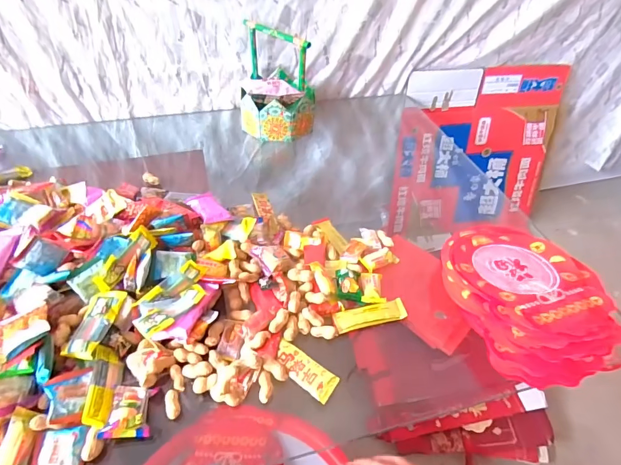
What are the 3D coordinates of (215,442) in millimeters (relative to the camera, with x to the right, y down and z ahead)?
(-152, 336, 617)

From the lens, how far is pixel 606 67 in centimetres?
119.2

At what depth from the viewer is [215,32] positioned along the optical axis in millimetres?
820

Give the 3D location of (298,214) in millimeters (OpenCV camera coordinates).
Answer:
(-35, -56, 1189)

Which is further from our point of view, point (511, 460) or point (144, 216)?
point (511, 460)

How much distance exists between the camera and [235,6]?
31.40 inches

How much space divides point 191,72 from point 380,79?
47.4 centimetres

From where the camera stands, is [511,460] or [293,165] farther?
[293,165]

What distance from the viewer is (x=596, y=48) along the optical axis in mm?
1133

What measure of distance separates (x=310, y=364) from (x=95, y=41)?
74.5cm

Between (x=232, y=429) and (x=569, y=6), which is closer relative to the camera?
(x=232, y=429)

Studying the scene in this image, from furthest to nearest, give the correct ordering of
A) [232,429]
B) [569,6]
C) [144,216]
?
1. [569,6]
2. [232,429]
3. [144,216]

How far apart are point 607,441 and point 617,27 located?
3.612 feet

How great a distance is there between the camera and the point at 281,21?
0.84 meters

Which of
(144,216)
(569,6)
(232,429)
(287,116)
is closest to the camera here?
(144,216)

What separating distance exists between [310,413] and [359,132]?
0.75m

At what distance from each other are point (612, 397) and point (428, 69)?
92.1 cm

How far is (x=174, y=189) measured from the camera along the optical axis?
1046 millimetres

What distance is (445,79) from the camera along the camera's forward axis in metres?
1.05

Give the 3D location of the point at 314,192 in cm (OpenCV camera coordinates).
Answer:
(1.2, -12.2, 118.4)

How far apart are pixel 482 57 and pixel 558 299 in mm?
787

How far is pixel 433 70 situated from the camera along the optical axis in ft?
3.37

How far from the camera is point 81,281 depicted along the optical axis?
0.50 m
